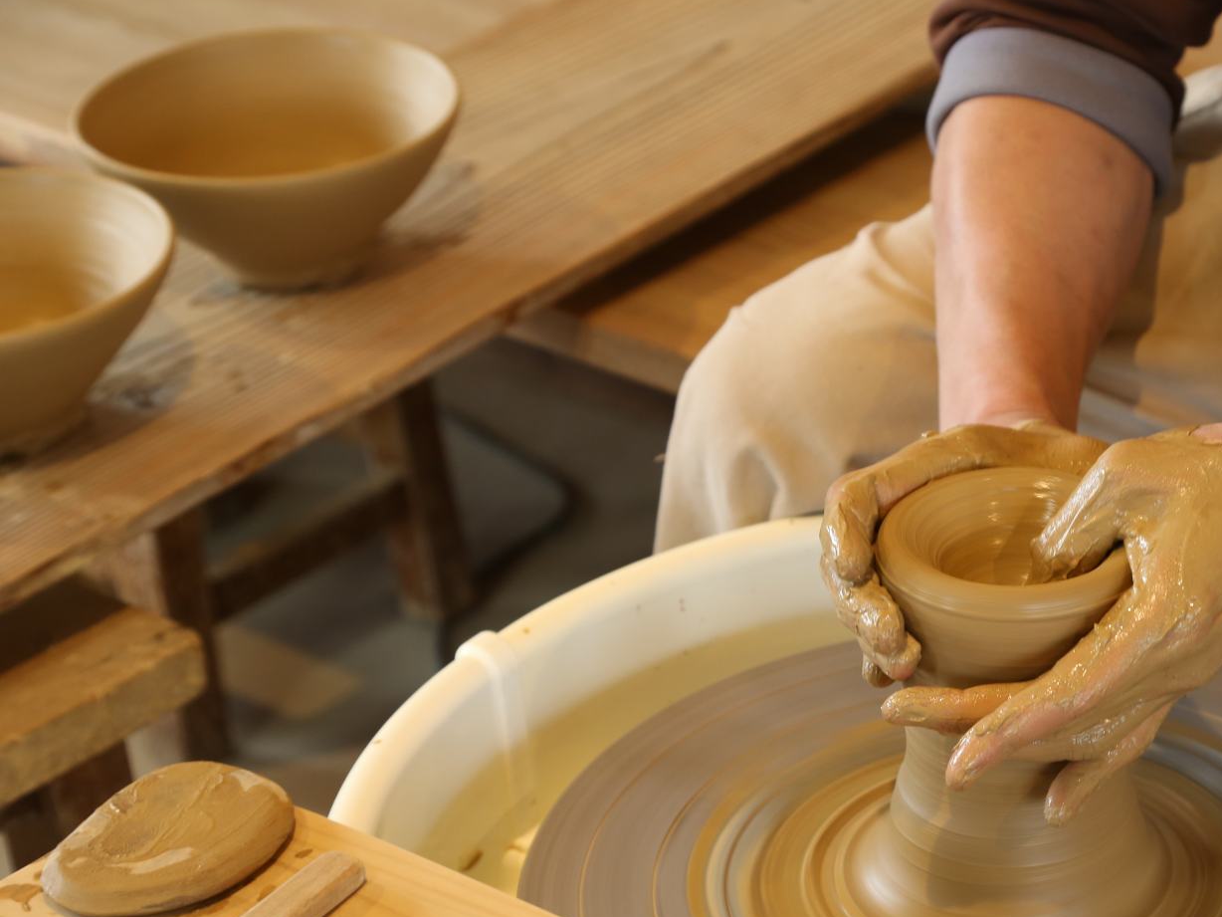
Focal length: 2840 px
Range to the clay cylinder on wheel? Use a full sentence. The clay cylinder on wheel has a depth from the camera of 34.4 inches.
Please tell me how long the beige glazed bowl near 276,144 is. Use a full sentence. The span of the beige glazed bowl near 276,144 along its longest direction is 6.5 inches.
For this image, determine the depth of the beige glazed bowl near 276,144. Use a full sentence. Looking through the camera, the beige glazed bowl near 276,144 is about 52.4 inches away.
